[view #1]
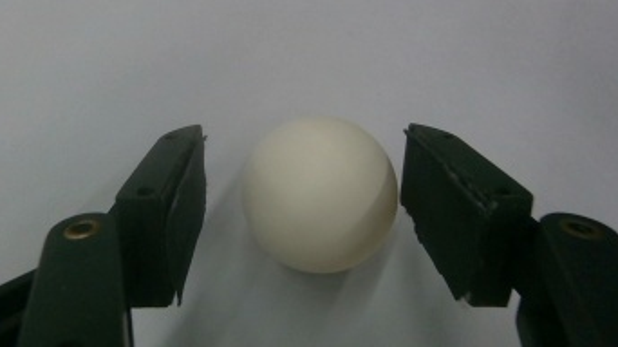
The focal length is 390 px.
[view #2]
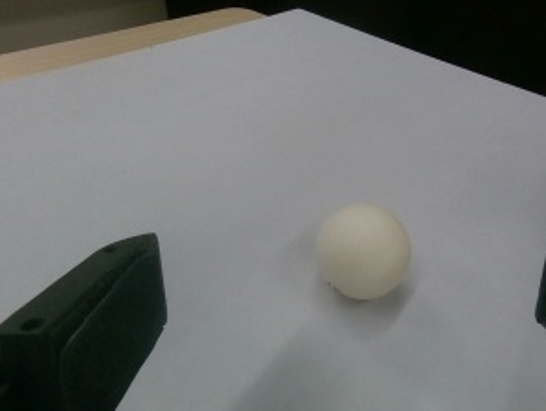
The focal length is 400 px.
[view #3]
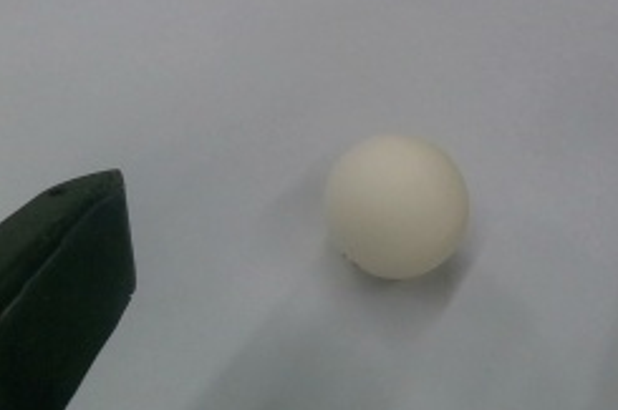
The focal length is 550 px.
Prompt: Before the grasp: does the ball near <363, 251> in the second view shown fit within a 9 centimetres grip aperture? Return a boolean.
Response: True

